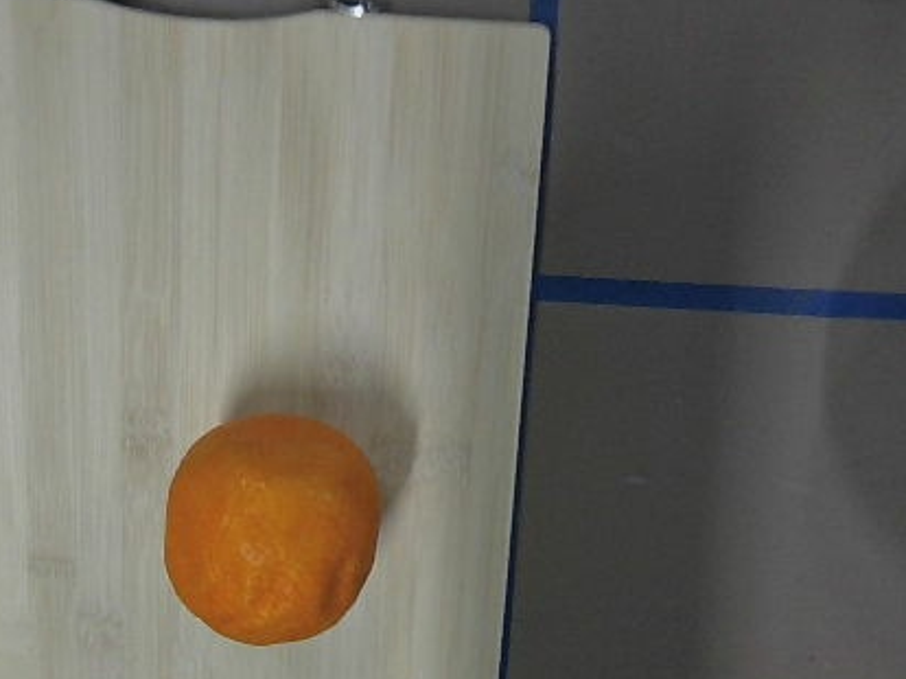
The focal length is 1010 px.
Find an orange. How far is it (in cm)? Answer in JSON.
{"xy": [276, 493], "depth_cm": 32.0}
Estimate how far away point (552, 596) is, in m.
0.409
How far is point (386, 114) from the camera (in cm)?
34.8
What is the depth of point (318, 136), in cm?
35.1
